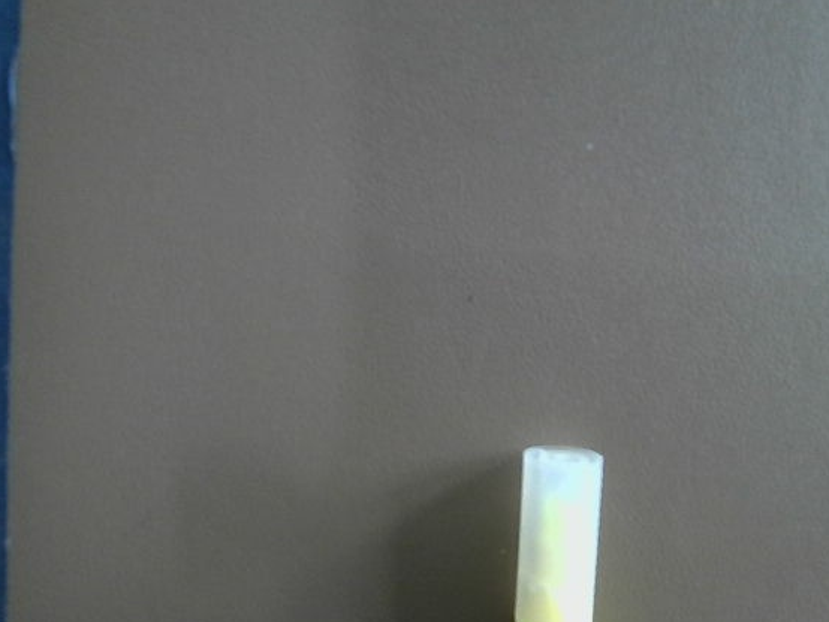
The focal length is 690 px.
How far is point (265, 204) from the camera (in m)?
0.14
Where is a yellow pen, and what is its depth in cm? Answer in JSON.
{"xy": [558, 595], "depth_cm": 13.3}
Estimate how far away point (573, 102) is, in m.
0.14
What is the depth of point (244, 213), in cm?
13.7
